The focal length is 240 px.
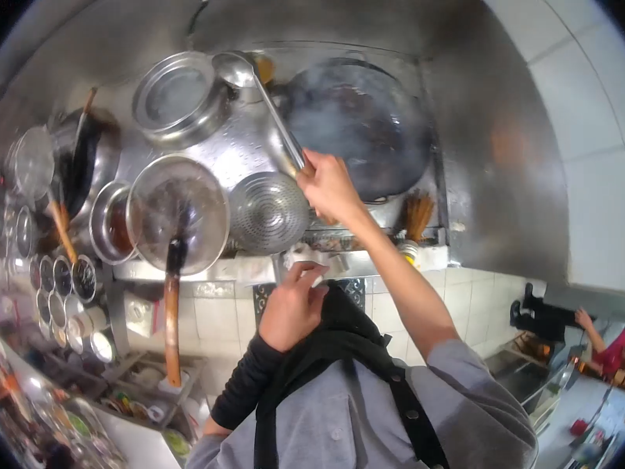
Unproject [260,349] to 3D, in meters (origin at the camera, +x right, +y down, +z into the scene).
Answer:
(-0.078, 0.171, 0.325)

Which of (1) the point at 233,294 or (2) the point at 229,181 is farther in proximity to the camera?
(1) the point at 233,294

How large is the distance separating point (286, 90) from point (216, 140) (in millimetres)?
305

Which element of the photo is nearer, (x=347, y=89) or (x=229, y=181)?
(x=347, y=89)

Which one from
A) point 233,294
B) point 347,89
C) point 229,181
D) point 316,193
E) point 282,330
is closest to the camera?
point 282,330

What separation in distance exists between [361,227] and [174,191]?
481mm

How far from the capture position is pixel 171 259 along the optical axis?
525 millimetres

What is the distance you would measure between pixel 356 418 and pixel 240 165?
30.55 inches

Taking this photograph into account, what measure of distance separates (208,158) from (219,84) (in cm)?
26.3

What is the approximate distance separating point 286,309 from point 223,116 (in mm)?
674

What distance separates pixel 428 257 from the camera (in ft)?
2.465

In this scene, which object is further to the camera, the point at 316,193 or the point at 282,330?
the point at 316,193

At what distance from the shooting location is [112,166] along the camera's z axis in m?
0.675

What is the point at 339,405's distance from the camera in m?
0.214

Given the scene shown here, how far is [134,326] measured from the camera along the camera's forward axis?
1107mm

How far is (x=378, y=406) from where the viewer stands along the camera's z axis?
0.205 m

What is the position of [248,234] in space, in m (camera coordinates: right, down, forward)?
(-0.196, -0.002, 0.716)

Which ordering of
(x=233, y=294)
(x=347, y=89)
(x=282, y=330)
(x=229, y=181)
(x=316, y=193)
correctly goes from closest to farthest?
(x=282, y=330) → (x=316, y=193) → (x=347, y=89) → (x=229, y=181) → (x=233, y=294)

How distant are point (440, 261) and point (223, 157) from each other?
2.759 feet

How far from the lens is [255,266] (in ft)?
2.295

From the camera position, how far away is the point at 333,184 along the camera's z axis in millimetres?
353

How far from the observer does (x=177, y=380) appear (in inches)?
20.56

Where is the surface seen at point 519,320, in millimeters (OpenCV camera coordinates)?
(2141, 872, 1667)
